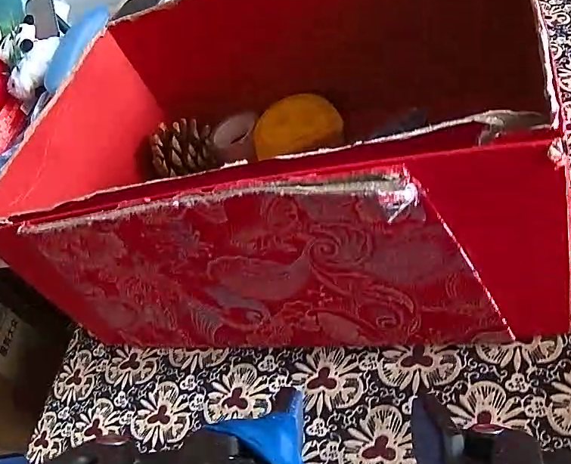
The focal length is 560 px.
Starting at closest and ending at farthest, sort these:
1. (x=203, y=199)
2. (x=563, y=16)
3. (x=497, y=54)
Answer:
(x=203, y=199), (x=497, y=54), (x=563, y=16)

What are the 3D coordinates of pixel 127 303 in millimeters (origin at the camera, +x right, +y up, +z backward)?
(-84, -37, -290)

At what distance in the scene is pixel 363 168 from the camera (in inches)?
6.94

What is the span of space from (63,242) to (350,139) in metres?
0.204

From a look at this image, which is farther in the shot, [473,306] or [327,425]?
[327,425]

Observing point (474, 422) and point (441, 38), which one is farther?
point (441, 38)

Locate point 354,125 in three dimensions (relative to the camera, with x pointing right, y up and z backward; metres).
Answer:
(0.046, 0.073, -0.382)

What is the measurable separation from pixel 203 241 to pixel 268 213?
0.124 ft

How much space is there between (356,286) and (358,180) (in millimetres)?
68

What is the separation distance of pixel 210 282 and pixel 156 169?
0.630 ft

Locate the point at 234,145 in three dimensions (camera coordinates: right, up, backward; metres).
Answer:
(-0.036, 0.061, -0.398)

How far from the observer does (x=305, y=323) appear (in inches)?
10.50

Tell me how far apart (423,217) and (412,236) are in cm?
1.2

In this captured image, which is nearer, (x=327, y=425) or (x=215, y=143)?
(x=327, y=425)

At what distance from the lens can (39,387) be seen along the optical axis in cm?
125.5

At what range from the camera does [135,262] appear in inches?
9.91

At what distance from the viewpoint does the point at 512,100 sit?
0.336 meters

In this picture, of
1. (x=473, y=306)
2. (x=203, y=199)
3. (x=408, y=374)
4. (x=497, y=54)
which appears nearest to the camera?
(x=203, y=199)

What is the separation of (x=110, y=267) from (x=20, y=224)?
0.052 meters

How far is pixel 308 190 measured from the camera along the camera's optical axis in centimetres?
18.2

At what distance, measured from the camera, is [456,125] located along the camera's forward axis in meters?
0.171

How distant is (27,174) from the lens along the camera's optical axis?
0.309m

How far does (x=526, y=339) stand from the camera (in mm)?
243
